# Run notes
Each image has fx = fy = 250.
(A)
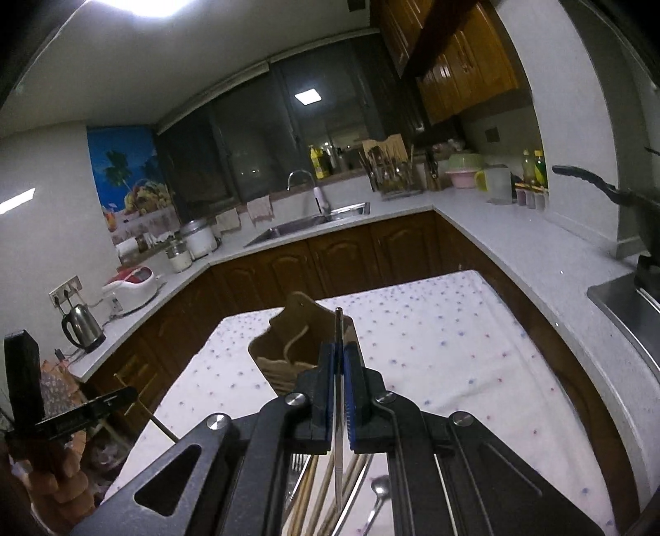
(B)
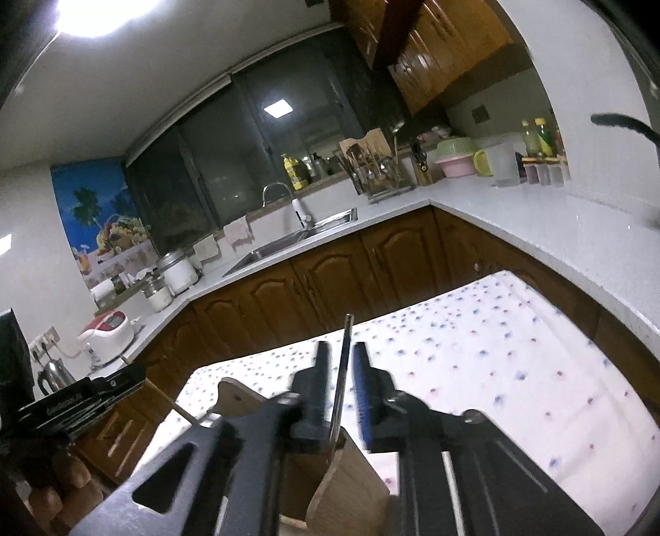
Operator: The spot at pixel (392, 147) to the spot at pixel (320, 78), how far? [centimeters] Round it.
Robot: 80 centimetres
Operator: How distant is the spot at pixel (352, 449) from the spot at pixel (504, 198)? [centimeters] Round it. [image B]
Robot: 82 centimetres
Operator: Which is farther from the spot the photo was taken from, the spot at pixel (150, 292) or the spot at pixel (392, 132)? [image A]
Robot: The spot at pixel (392, 132)
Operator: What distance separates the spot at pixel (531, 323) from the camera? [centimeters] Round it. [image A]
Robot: 40 centimetres
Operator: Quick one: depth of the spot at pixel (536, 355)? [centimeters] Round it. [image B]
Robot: 24 centimetres
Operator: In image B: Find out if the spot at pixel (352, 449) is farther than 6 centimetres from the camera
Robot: Yes
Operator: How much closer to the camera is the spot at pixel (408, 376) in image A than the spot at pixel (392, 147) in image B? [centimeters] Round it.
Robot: 102 centimetres
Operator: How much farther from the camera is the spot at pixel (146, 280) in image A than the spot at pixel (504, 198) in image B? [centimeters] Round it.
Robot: 43 centimetres
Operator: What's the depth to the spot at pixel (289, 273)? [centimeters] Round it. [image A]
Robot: 150 centimetres
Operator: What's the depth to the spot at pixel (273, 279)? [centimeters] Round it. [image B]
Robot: 125 centimetres
